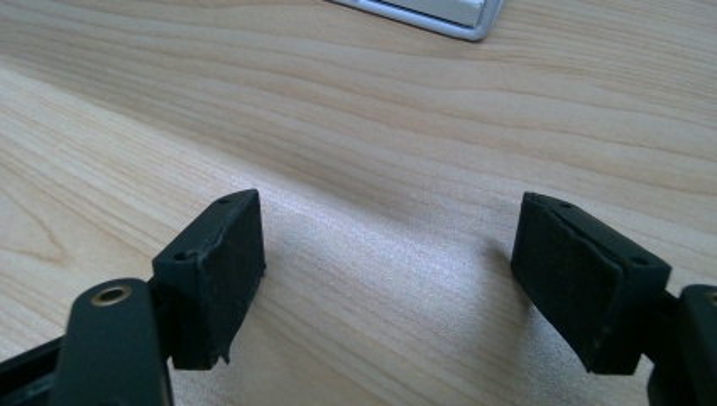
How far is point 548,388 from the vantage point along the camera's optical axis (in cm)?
9.1

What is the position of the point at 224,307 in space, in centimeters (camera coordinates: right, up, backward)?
(-2.5, -2.0, -6.9)

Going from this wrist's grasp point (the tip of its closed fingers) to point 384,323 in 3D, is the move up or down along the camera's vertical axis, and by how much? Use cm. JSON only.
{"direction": "down", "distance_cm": 2.6}

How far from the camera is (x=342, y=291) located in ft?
0.337

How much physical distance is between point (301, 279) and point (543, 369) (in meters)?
0.068

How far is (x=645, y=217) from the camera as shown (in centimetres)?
11.4

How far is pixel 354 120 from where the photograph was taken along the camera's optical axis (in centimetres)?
13.1

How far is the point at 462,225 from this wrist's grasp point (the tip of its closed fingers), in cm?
2.3

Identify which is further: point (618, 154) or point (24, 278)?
point (618, 154)

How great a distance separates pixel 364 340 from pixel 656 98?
0.457 ft

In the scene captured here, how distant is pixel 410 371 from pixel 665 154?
114 millimetres

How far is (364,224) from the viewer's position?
112 millimetres

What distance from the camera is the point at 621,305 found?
0.202 ft

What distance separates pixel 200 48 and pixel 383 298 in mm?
123

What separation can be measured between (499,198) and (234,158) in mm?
88

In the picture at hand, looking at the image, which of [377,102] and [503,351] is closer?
[503,351]

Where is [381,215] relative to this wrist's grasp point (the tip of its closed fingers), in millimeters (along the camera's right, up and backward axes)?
(-2, 3, -1)

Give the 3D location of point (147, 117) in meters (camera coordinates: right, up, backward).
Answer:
(-0.076, 0.031, -0.132)

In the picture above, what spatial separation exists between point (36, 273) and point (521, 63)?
17.9 cm

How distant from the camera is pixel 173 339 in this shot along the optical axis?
64mm

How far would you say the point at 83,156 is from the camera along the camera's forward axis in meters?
0.124

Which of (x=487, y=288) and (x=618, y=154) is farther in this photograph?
(x=618, y=154)

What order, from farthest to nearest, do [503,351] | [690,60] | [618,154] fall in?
[690,60] → [618,154] → [503,351]

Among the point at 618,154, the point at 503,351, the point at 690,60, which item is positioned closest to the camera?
the point at 503,351

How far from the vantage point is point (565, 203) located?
8.4 cm

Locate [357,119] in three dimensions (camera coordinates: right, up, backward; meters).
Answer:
(0.000, 0.030, -0.131)

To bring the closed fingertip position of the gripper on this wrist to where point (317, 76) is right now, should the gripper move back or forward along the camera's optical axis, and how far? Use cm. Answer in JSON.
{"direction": "forward", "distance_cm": 2.8}
